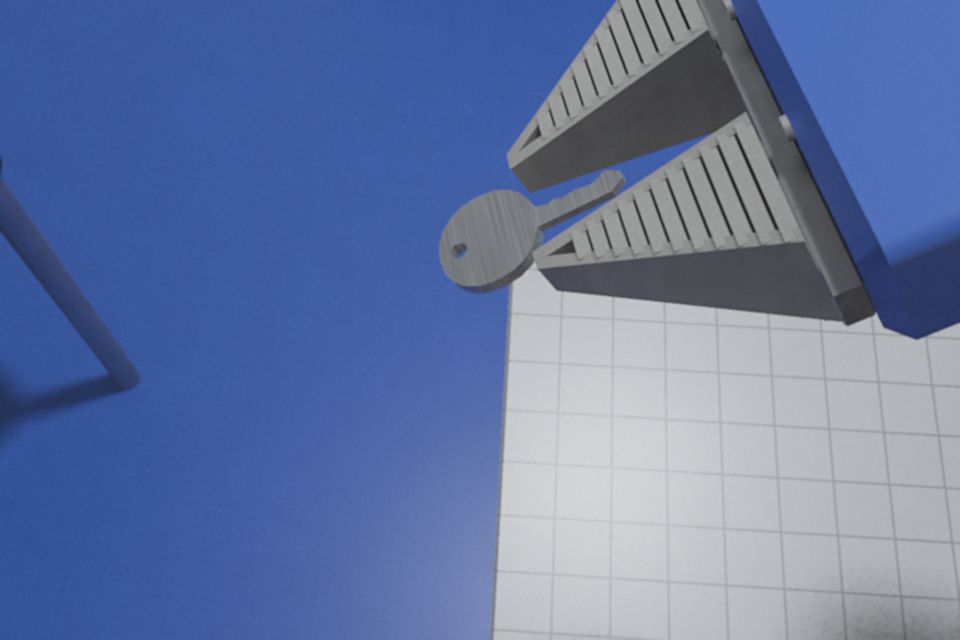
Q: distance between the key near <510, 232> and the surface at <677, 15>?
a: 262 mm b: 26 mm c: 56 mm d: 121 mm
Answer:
c
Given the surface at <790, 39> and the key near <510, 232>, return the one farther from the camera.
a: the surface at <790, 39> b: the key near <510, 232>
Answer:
b
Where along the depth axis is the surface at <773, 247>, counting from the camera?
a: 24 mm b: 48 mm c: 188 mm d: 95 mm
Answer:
c
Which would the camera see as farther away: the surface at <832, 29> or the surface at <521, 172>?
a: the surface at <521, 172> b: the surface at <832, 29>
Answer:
a
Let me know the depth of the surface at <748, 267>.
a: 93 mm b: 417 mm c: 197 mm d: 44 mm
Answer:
c
